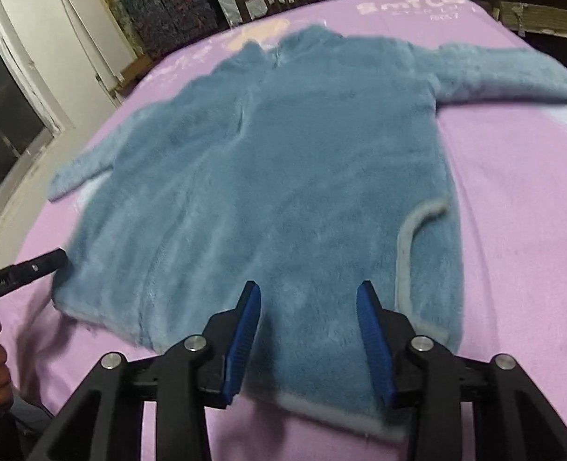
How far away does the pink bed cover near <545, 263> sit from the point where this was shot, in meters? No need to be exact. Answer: Maybe 0.11 m.
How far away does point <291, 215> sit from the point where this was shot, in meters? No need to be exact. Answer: Maybe 0.17 m.
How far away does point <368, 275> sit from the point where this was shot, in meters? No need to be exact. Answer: Maybe 0.13 m.
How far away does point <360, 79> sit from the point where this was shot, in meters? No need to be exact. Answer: Maybe 0.24 m.
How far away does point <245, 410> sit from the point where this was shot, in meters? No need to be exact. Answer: Maybe 0.12 m.
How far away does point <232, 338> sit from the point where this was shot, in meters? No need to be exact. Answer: Maybe 0.08 m.
